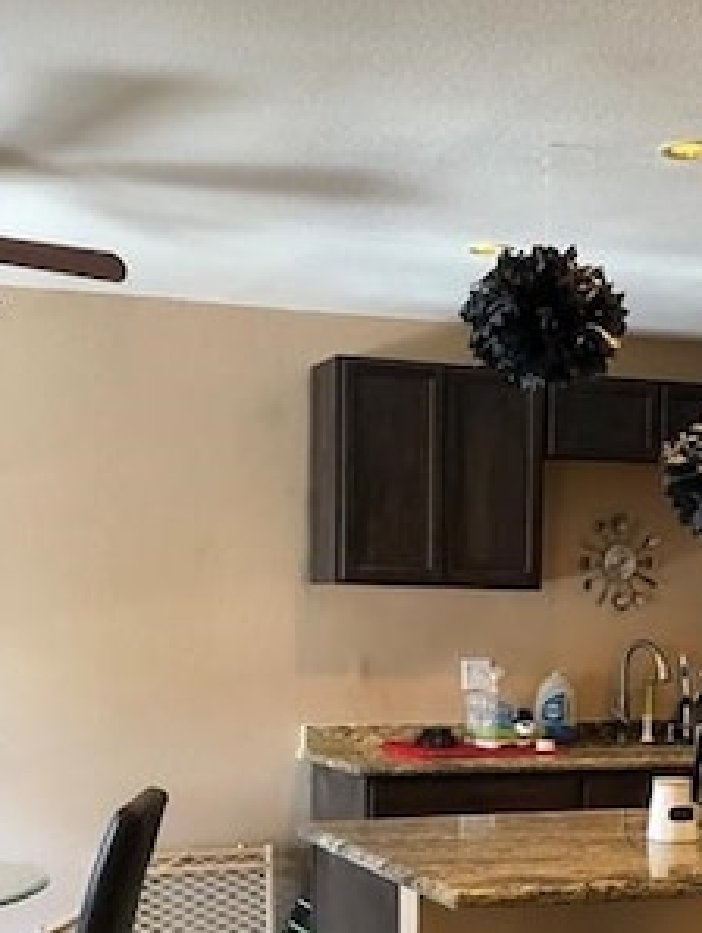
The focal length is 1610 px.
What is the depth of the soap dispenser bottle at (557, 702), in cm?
575.0
